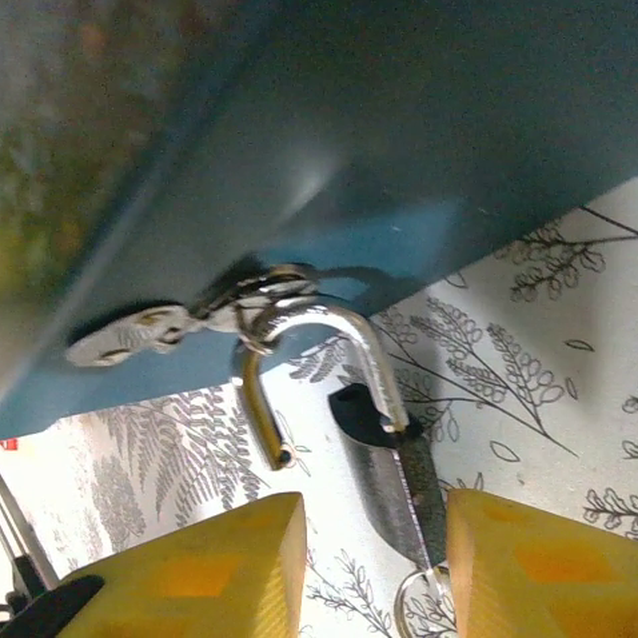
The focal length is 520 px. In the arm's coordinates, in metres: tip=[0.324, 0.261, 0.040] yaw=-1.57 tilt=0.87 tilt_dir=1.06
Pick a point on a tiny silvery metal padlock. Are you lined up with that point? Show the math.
Tiny silvery metal padlock: at (387, 450)
Where the gripper would land, going straight down: (427, 493)
Error right in the image ≈ -0.006 m
Error up in the image ≈ 0.008 m
Image right, in the arm's axes = (cos(yaw), sin(yaw)) = (cos(-1.57), sin(-1.57)) = (0.001, -1.000)
Image up, in the arm's axes = (-sin(yaw), cos(yaw)) = (1.000, 0.001)
Move = error right × image right + error up × image up = -0.006 × (0.001, -1.000) + 0.008 × (1.000, 0.001) = (0.008, 0.006) m
New position = tip + move = (0.324, 0.261) + (0.008, 0.006) = (0.332, 0.267) m
Length of the move = √(0.008² + 0.006²) = 0.010 m
Lined up (within 0.02 m)? 0.010 < 0.02, so yes
